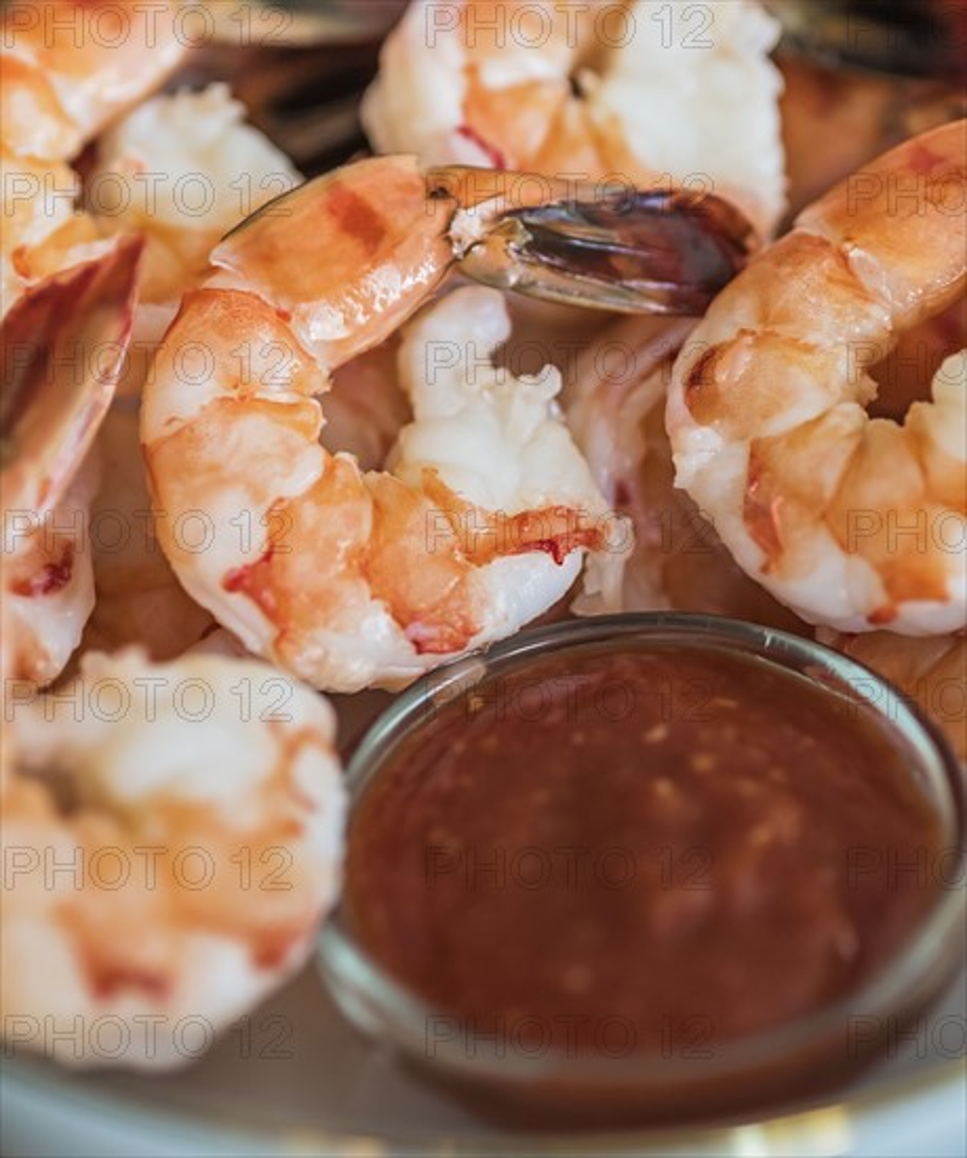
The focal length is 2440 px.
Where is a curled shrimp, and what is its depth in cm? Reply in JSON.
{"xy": [445, 470], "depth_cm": 24.5}
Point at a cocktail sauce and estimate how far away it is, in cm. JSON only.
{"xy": [641, 849], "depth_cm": 21.9}
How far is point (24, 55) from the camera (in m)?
0.267
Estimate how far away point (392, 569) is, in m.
0.236
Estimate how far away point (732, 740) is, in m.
0.232
